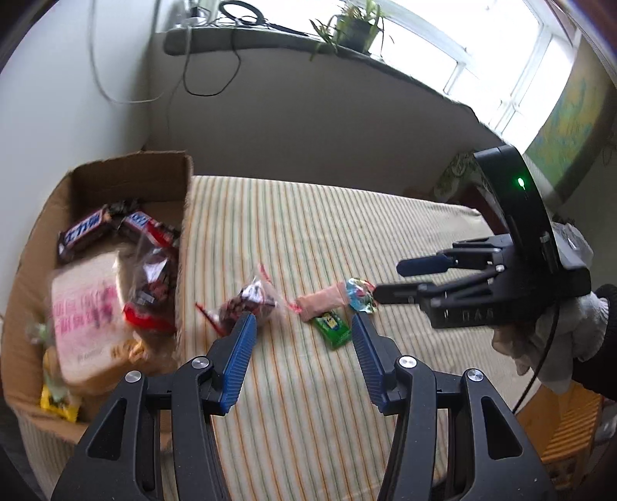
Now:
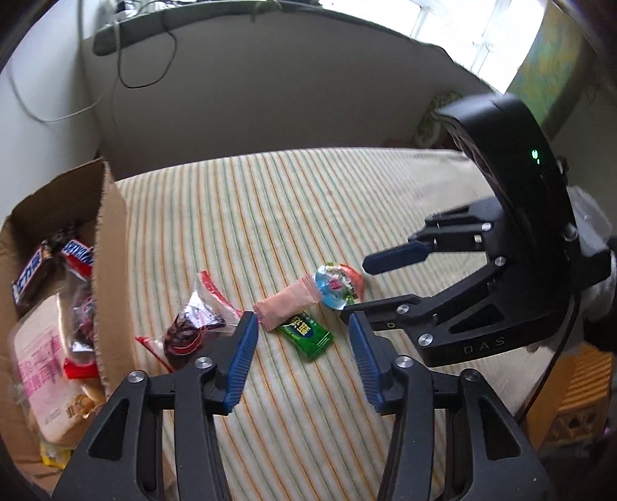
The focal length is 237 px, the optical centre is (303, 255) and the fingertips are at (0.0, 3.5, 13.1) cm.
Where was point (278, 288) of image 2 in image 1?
[315, 289]
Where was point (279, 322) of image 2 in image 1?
[314, 315]
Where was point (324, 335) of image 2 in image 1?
[346, 331]
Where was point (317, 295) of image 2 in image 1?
[346, 299]
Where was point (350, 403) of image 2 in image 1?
[360, 388]
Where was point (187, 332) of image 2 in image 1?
[249, 304]
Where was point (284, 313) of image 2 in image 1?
[319, 308]
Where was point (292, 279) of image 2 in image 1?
[327, 285]
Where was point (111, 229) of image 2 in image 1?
[189, 212]
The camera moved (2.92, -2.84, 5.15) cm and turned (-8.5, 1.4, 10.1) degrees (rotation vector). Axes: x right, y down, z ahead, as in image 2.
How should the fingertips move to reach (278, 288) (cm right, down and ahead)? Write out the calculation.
In image 1: (315, 289)
Lens distortion: small
Without the rotation = (315, 289) rotated by (8.5, -1.4, -10.1) degrees = (312, 252)
Parallax in y = 252 - 288 = -36 px
Pixels from centre = 252 - 255 = -3 px
Depth = (focal length * move down - pixels from centre * move ahead) / parallax = (237 * (-2.84) - (-3) * 5.15) / (-36) = (-673.08 - (-15.45)) / (-36) = -657.63 / (-36) = 18.3 cm
Right of the camera = (x - centre x) * depth / focal length = (278 - 303) * 18.3 / 237 = -1.9 cm
Down from the camera = (y - centre y) * depth / focal length = (288 - 255) * 18.3 / 237 = 2.5 cm
From the fingertips = (right, down, depth) - fingertips = (-1.9, 2.5, 18.3) - (0.0, 3.5, 13.1) = (-1.9, -1.0, 5.2) cm
If I closed now, would that point be between the fingertips? no
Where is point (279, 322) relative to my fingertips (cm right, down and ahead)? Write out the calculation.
In image 1: (314, 315)
Lens distortion: small
Without the rotation = (314, 315) rotated by (8.5, -1.4, -10.1) degrees = (315, 277)
Parallax in y = 277 - 322 = -45 px
Pixels from centre = 277 - 255 = 22 px
Depth = (focal length * move down - pixels from centre * move ahead) / parallax = (237 * (-2.84) - 22 * 5.15) / (-45) = (-673.08 - 113.3) / (-45) = -786.38 / (-45) = 17.5 cm
Right of the camera ≈ -1.8 cm
Down from the camera ≈ 5.2 cm
From the fingertips = (right, down, depth) - fingertips = (-1.8, 5.2, 17.5) - (0.0, 3.5, 13.1) = (-1.8, 1.7, 4.4) cm
If I closed now, would that point be between the fingertips? no
